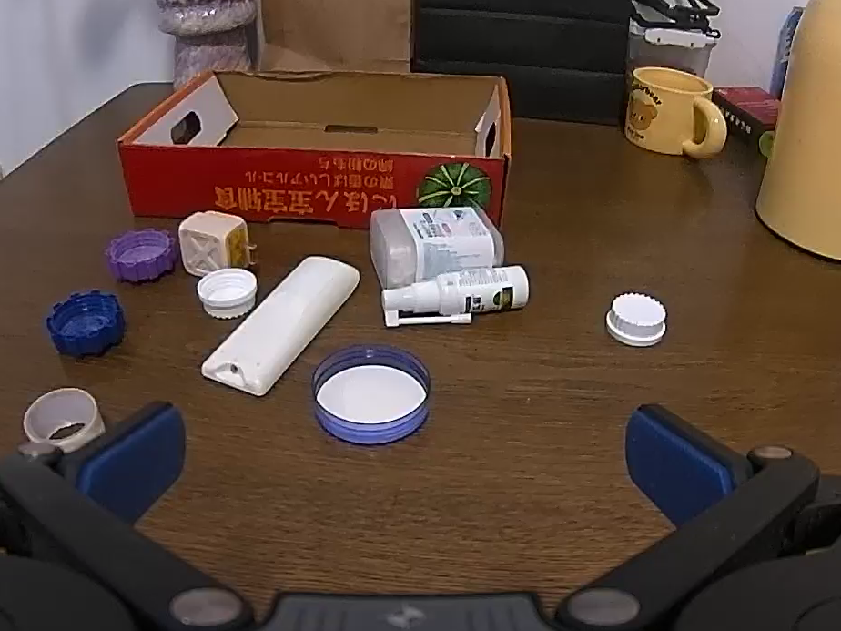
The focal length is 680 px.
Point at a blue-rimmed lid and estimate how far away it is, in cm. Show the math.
Pixel: (372, 394)
Endpoints: (313, 395), (429, 395)
Size in the image = 429 − 313 = 116 px
Physical size ≈ 6.7 cm
Depth = focal length × physical size / size in the image = 680 × 6.7 / 116 = 39.3 cm
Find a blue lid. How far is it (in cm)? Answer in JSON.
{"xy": [85, 324], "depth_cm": 42.2}
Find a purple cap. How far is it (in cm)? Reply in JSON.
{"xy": [145, 254], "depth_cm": 49.2}
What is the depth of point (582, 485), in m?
0.329
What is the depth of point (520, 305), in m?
0.458
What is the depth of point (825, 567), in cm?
5.5
